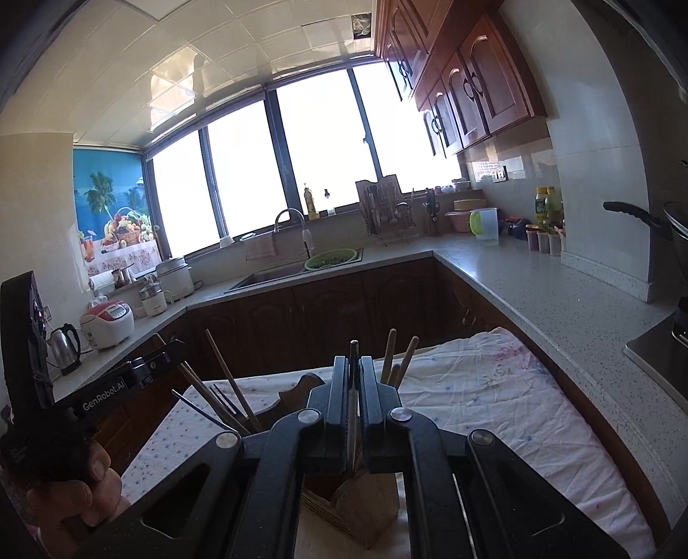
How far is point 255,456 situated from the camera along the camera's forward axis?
6.1cm

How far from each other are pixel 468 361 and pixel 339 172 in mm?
1726

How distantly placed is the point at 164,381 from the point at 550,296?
1.602 meters

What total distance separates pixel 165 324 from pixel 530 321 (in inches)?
61.38

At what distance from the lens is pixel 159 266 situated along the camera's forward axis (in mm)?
1580

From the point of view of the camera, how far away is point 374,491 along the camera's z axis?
17.4cm

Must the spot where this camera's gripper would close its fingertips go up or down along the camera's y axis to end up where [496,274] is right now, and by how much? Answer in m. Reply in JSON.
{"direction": "up", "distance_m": 0.098}

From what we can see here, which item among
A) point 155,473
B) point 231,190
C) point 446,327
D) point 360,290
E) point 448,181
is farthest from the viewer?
point 231,190

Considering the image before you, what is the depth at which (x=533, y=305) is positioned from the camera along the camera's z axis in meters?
0.469

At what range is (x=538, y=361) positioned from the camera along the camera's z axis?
1.267ft

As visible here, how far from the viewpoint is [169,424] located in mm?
438

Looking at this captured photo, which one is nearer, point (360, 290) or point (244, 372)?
point (360, 290)

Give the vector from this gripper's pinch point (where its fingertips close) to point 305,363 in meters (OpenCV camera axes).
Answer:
(-0.245, 0.342, 1.314)

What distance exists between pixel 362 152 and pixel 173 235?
1.809 meters

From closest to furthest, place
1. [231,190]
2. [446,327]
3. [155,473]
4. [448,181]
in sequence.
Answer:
1. [155,473]
2. [446,327]
3. [448,181]
4. [231,190]

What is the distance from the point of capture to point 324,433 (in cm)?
7.2

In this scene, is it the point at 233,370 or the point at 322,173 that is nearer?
the point at 233,370

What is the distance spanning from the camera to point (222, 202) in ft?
6.324

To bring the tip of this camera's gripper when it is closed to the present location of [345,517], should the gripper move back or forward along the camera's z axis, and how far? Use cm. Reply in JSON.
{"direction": "forward", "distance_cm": 2.3}

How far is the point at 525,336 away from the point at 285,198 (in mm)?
1857

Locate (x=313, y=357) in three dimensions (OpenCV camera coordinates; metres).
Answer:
(-0.200, 0.342, 1.429)

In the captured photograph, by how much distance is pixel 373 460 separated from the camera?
64mm

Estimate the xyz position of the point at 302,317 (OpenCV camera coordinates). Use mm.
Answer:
(-241, 114, 1356)

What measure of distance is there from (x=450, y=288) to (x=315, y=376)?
0.911 m

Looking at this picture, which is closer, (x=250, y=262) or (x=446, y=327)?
(x=446, y=327)

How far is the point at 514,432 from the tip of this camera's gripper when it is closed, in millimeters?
303

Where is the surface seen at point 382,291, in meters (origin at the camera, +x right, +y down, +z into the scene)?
(0.158, -0.020, 1.286)
